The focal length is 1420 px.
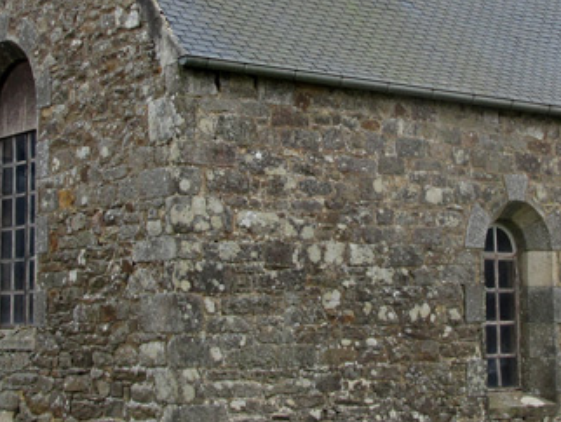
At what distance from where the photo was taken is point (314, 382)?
430 inches

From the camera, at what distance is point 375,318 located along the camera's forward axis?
37.2 ft

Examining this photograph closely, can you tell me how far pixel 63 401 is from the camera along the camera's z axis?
11600 millimetres

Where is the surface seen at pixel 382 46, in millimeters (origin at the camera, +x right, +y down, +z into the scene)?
(874, -1412, 12065)

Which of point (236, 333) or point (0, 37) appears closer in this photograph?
point (236, 333)

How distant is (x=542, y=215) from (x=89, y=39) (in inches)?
170

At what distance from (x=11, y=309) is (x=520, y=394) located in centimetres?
464

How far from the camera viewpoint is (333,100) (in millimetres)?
11326

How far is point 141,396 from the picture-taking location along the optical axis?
10675mm

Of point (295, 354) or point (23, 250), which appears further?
point (23, 250)

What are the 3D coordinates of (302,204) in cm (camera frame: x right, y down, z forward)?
(17, -5, 1104)

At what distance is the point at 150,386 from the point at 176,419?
0.39 metres

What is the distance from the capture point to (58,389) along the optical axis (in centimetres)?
1168

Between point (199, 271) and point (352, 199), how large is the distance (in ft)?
5.12

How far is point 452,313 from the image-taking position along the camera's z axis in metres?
11.9

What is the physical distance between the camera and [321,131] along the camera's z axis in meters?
11.2

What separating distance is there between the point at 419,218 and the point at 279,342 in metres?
1.76

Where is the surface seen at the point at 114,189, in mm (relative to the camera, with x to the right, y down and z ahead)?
(-1304, -174, 11184)

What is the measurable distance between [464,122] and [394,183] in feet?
3.36

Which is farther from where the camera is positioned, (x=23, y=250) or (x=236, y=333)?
(x=23, y=250)

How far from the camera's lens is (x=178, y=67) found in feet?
34.5
